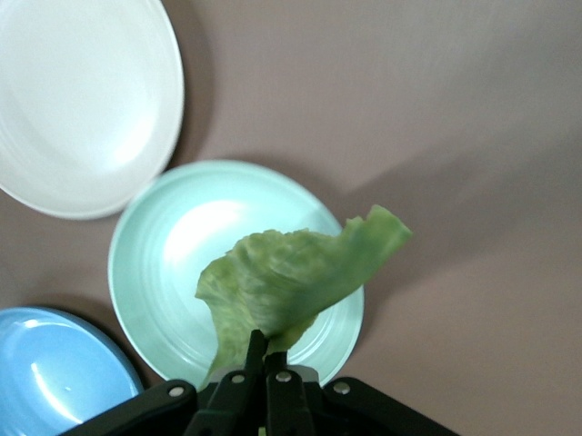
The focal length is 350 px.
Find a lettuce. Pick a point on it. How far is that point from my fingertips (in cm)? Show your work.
Where the fingertips would meet: pixel (270, 347), depth ≈ 16.4 cm
Lettuce: pixel (277, 279), depth ≈ 14.9 cm
Ahead = object depth − fingertip depth = 14.9 − 16.4 = -1.5 cm
Right of the fingertips ≈ 0.4 cm
Down from the fingertips ≈ -3.4 cm
Total distance = √(ahead² + right² + down²) = √((-1.5)² + 0.4² + (-3.4)²) = 3.7 cm
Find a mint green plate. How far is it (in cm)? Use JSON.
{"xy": [188, 218], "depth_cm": 27.7}
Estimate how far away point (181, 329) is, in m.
0.30
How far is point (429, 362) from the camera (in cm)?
28.1
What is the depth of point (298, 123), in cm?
25.8
